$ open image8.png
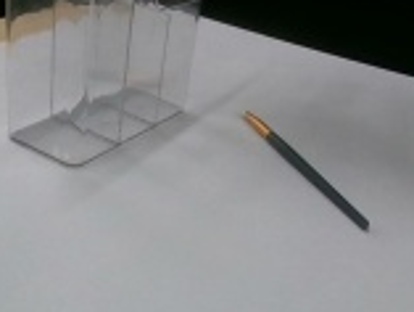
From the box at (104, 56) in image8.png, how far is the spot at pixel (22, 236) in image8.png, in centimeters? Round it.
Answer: ~11 cm
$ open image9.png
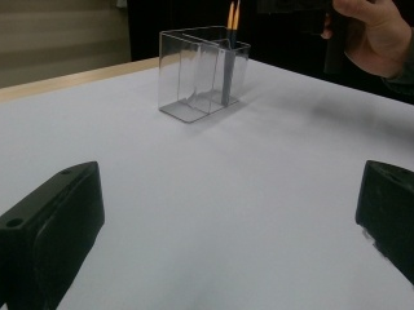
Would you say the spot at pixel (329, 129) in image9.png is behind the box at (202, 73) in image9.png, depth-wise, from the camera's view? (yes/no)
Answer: yes
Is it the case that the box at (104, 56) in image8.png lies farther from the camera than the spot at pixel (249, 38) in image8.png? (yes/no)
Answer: no
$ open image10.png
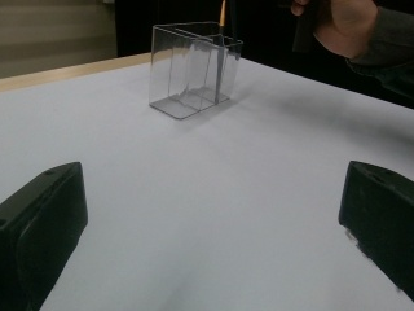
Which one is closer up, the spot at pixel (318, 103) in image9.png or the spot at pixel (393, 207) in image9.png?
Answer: Pretty sure it's the spot at pixel (393, 207) in image9.png.
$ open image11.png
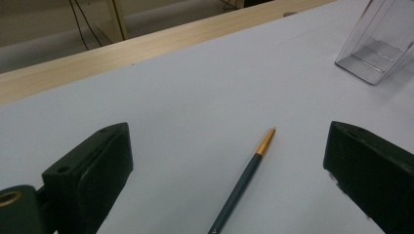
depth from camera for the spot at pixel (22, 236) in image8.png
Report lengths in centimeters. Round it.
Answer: 27 cm, roughly.
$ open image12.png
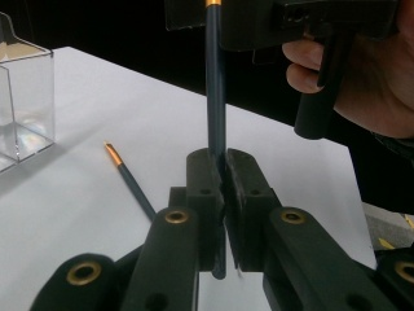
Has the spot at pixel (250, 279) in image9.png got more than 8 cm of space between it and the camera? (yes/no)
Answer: yes
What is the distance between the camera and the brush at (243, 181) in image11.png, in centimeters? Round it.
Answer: It's roughly 17 cm from the lens.
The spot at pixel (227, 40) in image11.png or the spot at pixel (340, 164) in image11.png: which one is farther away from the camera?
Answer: The spot at pixel (227, 40) in image11.png is the more distant one.
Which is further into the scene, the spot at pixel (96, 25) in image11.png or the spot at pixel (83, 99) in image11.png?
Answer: The spot at pixel (96, 25) in image11.png is farther.
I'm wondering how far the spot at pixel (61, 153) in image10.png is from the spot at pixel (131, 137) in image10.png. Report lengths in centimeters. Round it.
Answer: I get 7 cm.
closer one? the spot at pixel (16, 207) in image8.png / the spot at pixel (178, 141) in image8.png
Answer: The nearer one is the spot at pixel (16, 207) in image8.png.
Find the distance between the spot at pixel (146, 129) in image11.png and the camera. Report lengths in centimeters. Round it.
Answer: Approximately 20 cm.
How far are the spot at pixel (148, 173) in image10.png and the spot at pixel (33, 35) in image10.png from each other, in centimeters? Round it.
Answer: roughly 149 cm
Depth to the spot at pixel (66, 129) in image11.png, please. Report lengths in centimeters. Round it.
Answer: That's 20 cm.
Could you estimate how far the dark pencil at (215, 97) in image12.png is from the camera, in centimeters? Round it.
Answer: Depth: 10 cm.
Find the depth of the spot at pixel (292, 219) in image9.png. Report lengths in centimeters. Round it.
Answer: 24 cm or so.
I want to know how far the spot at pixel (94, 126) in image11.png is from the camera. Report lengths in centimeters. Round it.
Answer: Maybe 20 cm.
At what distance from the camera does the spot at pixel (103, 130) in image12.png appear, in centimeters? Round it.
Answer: Maybe 30 cm.
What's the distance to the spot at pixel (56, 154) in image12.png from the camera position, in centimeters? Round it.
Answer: The camera is 24 cm from the spot at pixel (56, 154) in image12.png.
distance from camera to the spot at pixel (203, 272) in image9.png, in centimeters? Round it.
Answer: Roughly 19 cm from the viewpoint.
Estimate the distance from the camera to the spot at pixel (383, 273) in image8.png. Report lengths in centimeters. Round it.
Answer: The spot at pixel (383, 273) in image8.png sits about 30 cm away.
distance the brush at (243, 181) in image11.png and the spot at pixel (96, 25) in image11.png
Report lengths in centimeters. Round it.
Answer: Approximately 137 cm.
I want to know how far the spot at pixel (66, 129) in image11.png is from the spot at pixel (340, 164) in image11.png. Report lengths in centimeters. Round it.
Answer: It's about 22 cm.
